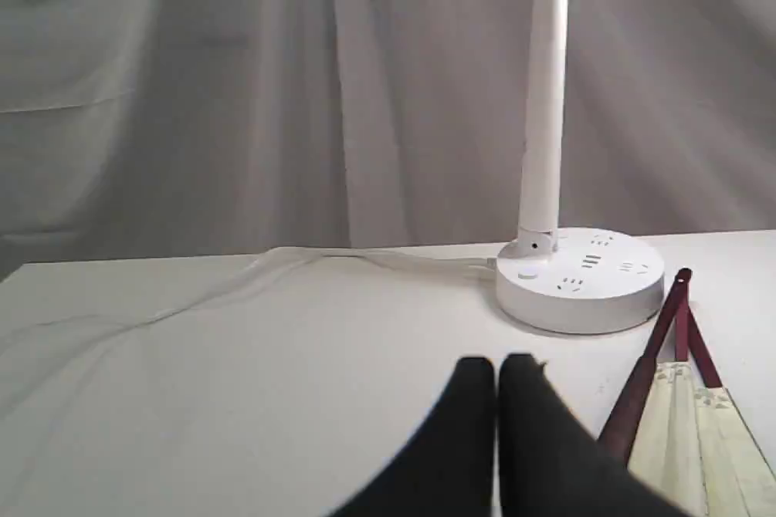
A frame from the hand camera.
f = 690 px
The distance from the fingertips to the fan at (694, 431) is 0.35 metres.
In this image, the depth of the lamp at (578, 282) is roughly 0.56 metres.
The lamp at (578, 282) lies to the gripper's right.
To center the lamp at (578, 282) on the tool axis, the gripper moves 0.08 metres right and 0.16 metres down.
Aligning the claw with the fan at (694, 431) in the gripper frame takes 0.13 metres right and 0.19 metres down.
